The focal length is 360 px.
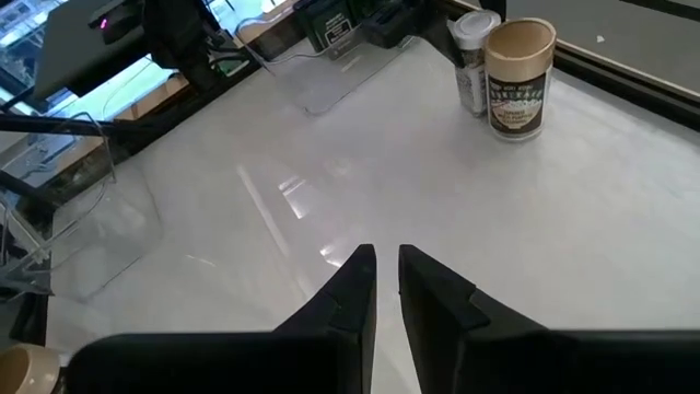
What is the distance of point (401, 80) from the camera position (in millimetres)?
500

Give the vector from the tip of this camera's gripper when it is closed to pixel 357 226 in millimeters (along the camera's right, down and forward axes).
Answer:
(-6, 12, 282)

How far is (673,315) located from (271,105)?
0.540m

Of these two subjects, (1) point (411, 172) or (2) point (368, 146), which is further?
(2) point (368, 146)

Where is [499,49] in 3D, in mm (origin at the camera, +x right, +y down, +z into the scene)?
(131, -133, 316)

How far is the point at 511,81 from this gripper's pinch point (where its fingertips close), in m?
0.273

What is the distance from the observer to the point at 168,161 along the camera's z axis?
59.0cm

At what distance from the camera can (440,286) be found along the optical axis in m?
0.075

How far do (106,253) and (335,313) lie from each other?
0.575 meters

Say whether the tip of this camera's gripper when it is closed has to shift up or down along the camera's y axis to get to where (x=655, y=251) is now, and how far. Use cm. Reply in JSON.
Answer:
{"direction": "down", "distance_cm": 2.4}

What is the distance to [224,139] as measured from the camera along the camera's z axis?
56.8cm

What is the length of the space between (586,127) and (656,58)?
1.277 metres

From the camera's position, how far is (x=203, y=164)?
54.9cm

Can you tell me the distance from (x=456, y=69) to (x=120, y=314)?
0.492 m

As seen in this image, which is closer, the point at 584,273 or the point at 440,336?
the point at 440,336

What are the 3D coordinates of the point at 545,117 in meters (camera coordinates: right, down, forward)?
(0.210, -0.088, 0.384)

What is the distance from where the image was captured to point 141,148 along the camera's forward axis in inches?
25.37

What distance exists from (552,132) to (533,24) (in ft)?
0.379

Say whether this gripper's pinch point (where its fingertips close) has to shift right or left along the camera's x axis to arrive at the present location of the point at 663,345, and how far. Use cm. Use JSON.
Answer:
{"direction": "right", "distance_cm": 2.0}

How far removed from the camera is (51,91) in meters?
0.852

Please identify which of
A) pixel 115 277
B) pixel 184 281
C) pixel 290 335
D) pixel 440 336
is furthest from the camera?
pixel 115 277

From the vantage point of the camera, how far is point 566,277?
0.959 feet

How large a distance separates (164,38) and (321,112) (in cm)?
27.1

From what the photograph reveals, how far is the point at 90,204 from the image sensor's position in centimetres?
60.1

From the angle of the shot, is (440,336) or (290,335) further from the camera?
(440,336)

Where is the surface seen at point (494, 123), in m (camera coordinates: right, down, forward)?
(0.149, -0.079, 0.371)

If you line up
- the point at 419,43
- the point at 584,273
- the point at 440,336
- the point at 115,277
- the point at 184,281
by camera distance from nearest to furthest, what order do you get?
1. the point at 440,336
2. the point at 584,273
3. the point at 184,281
4. the point at 115,277
5. the point at 419,43
